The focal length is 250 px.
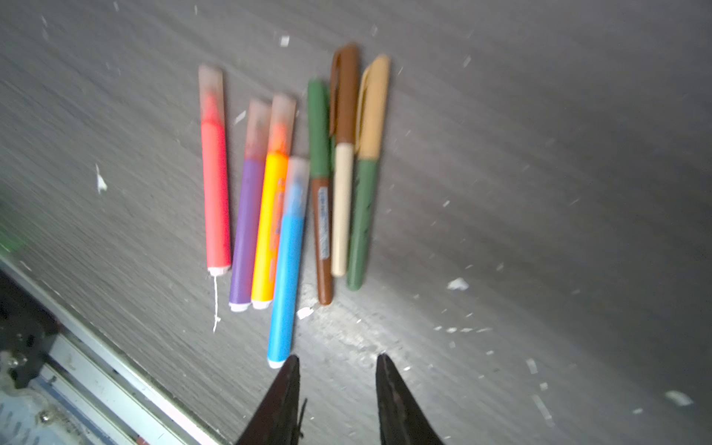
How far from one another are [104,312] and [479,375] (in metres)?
0.288

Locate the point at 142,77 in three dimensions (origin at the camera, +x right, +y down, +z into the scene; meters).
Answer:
(-0.151, -0.105, 0.190)

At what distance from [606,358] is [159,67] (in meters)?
0.352

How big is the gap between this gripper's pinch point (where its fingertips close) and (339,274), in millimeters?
74

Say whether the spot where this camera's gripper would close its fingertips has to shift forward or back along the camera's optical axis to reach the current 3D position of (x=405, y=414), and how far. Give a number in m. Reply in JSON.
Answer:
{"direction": "back", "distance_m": 0.030}

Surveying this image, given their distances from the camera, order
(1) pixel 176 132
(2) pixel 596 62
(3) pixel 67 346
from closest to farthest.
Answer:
(2) pixel 596 62 < (1) pixel 176 132 < (3) pixel 67 346

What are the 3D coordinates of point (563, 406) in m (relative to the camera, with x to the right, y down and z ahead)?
(0.138, 0.105, 0.154)

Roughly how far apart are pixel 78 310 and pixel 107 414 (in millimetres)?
85

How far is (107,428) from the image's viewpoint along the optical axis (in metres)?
0.205

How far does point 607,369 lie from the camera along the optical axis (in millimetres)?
150

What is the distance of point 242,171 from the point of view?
180mm

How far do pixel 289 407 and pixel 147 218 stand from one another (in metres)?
0.193

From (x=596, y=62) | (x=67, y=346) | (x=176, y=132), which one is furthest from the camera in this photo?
(x=67, y=346)

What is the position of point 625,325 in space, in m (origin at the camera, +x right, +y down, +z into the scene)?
(0.169, 0.055, 0.147)

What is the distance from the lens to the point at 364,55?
6.47 inches

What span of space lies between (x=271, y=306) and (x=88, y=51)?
0.780ft

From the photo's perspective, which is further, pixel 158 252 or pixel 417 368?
pixel 158 252

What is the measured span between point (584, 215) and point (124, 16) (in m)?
0.345

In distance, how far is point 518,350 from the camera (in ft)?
0.514

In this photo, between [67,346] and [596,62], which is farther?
[67,346]

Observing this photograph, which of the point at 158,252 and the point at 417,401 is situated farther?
the point at 158,252

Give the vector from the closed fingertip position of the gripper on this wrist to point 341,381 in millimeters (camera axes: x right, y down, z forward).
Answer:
(2, 53, 81)

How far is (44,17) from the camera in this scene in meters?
0.202

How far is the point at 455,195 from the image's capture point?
159 mm

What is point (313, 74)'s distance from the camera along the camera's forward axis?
170 mm

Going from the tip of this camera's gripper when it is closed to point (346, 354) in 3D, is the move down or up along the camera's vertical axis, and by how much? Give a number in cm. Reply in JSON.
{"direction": "down", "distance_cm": 3.4}

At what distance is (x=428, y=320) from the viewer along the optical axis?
0.540ft
